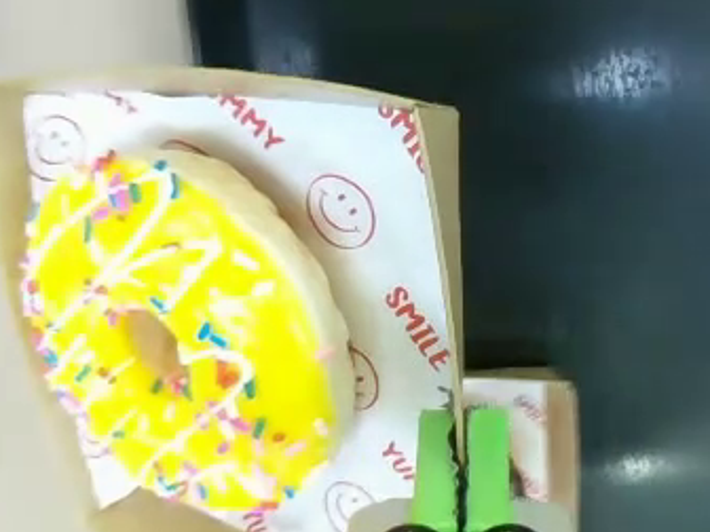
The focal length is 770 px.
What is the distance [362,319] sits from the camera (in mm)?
155

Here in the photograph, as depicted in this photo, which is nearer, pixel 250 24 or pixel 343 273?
pixel 343 273

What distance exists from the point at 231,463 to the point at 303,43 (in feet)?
0.633

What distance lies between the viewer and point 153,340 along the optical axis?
0.163 metres

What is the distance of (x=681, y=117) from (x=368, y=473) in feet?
0.658

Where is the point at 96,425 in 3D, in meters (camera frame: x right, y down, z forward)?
(-0.064, 0.039, 0.179)

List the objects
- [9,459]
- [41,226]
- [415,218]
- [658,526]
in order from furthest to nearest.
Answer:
[9,459] → [658,526] → [41,226] → [415,218]

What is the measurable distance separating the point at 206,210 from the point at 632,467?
0.282m

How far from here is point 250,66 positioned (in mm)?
312

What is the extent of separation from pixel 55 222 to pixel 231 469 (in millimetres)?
67

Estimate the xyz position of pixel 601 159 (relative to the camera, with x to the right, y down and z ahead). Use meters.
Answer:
(0.099, -0.043, 0.297)

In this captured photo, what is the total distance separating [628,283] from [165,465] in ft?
0.712

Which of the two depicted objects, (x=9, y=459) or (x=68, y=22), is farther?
(x=9, y=459)

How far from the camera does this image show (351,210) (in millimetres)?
146

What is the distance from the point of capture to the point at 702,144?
286 mm

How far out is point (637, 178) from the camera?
0.296 metres

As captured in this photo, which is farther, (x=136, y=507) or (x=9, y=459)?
(x=9, y=459)

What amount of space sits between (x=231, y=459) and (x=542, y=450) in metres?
0.194

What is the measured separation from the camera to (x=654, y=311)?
31.6cm

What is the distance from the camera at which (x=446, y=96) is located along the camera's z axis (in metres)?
0.301

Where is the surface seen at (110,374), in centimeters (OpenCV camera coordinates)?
(-5.7, 2.5, 17.1)

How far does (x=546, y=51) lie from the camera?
0.938 feet

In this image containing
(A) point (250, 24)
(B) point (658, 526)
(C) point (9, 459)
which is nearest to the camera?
(A) point (250, 24)
